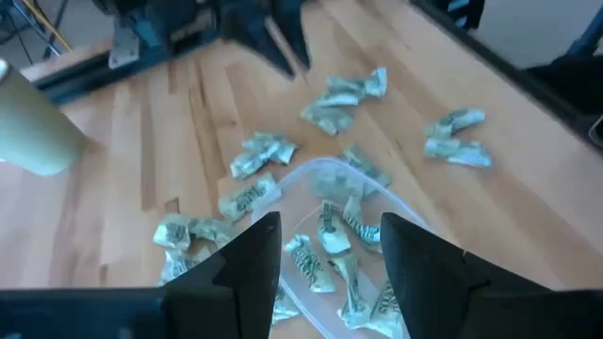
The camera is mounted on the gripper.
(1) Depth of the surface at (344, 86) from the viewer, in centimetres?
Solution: Approx. 33.9 cm.
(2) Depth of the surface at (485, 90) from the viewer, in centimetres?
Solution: Approx. 30.6 cm.
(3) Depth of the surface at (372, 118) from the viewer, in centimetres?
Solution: Approx. 31.9 cm.
